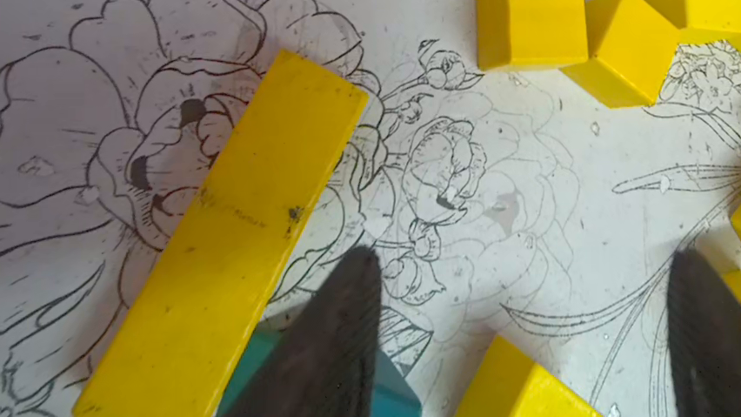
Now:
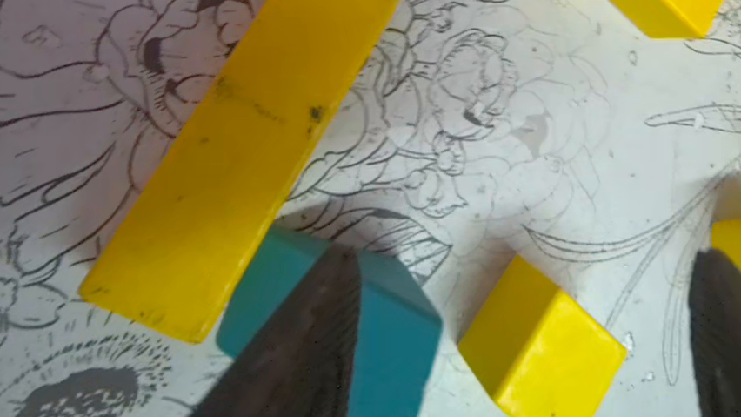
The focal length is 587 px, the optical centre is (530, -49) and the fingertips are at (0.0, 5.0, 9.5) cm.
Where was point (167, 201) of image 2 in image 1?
[155, 313]
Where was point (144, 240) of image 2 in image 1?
[134, 355]
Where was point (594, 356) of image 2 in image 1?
out of view
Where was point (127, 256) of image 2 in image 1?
[118, 372]
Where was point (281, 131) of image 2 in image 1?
[262, 234]
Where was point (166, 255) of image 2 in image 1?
[156, 367]
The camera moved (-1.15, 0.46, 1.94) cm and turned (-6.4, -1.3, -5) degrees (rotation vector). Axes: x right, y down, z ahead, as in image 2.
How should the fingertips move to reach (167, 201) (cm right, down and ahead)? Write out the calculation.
Same point in image 1: (155, 313)
Lens distortion: small
Corrected for the turn = (155, 313) rotated by (6.4, 1.3, 5) degrees = (168, 194)
Parallax in y = 194 - 201 = -7 px, too small to triangulate
Depth ≈ 13.8 cm
Right of the camera ≈ -8.5 cm
Down from the camera ≈ 5.5 cm
From the fingertips = (right, down, depth) - fingertips = (-8.5, 5.5, 13.8) - (0.0, 5.0, 9.5) = (-8.5, 0.5, 4.3) cm
Between the fingers? no
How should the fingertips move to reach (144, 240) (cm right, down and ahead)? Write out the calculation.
Same point in image 1: (134, 355)
Lens distortion: small, but non-square pixels can throw off triangulation
Depth ≈ 13.5 cm
Right of the camera ≈ -8.9 cm
Down from the camera ≈ 6.3 cm
From the fingertips = (right, down, depth) - fingertips = (-8.9, 6.3, 13.5) - (0.0, 5.0, 9.5) = (-8.9, 1.3, 4.0) cm
Between the fingers? no
